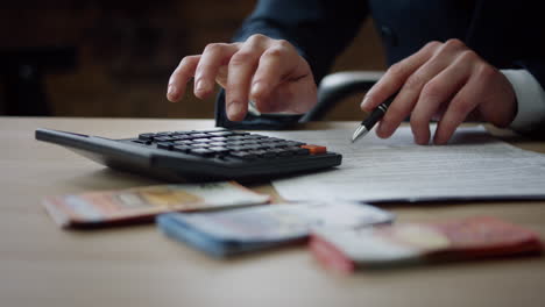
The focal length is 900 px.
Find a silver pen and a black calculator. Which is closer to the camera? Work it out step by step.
Silver pen: pixel (373, 119), depth ≈ 65.1 cm
Black calculator: pixel (199, 155), depth ≈ 50.0 cm
Depths: 50.0 < 65.1
Closer to the camera: black calculator
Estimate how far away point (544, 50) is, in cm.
85.1
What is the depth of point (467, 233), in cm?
42.0
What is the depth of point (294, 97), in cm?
71.2
